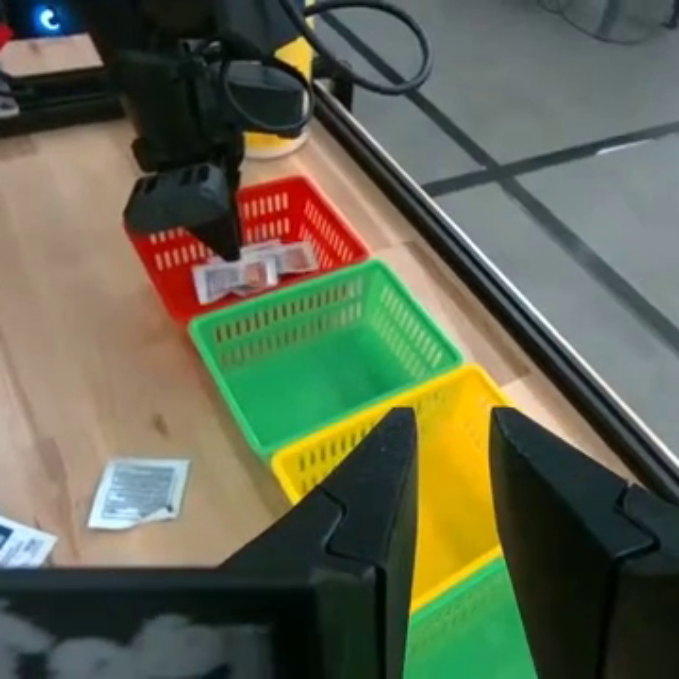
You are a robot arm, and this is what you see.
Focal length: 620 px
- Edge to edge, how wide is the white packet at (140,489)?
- Approximately 5.0 cm
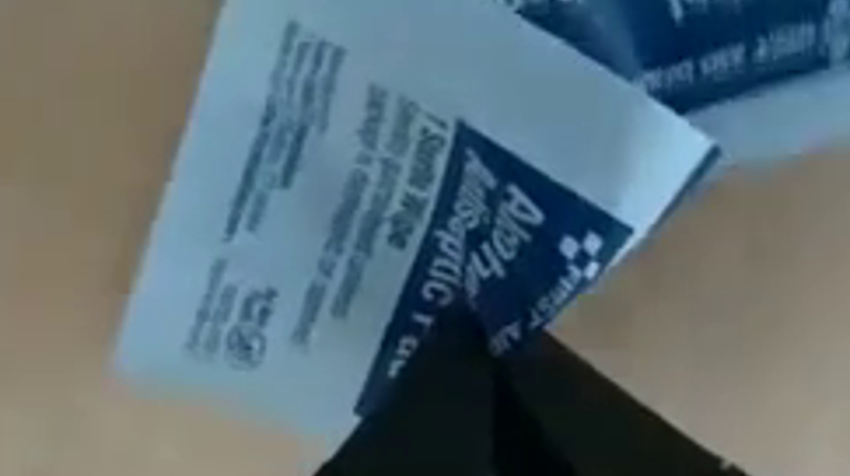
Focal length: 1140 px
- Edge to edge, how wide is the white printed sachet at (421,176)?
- Approximately 3.8 cm
